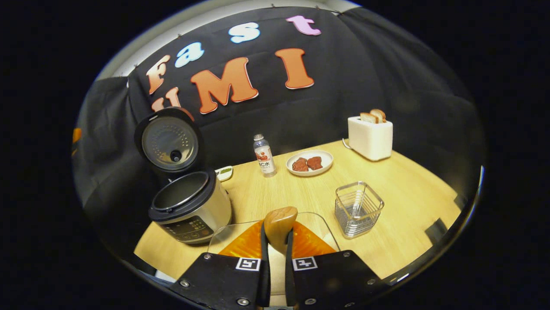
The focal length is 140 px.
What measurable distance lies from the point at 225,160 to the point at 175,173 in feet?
1.473

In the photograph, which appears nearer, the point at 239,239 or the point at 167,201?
the point at 239,239

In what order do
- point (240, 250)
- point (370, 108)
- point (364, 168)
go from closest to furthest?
point (240, 250), point (364, 168), point (370, 108)

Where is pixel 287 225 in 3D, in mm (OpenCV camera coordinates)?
(10, 68, 104)

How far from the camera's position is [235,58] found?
56.9 cm

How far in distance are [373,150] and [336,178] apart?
189 mm

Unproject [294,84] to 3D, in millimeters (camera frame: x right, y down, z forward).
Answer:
(101, -423, 652)

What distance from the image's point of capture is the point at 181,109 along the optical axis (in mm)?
309

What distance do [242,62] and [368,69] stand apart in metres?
0.755

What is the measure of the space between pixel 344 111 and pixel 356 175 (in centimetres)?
47.5

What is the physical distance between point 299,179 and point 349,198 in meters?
0.237

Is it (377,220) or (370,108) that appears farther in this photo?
(370,108)

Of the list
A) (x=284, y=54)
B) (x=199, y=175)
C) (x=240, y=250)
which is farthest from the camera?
(x=284, y=54)

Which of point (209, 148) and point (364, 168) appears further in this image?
point (209, 148)

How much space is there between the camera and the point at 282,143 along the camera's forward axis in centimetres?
79.2

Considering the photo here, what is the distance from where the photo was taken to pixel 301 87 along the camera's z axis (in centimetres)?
65.8

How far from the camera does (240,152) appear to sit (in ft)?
2.662

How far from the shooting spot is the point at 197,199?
265mm

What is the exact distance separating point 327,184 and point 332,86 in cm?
60.0

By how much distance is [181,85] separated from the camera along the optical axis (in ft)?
1.996

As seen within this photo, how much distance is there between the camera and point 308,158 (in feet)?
2.062

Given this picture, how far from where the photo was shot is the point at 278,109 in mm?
711

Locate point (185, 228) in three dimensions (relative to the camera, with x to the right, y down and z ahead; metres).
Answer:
(-0.211, 0.191, 0.234)
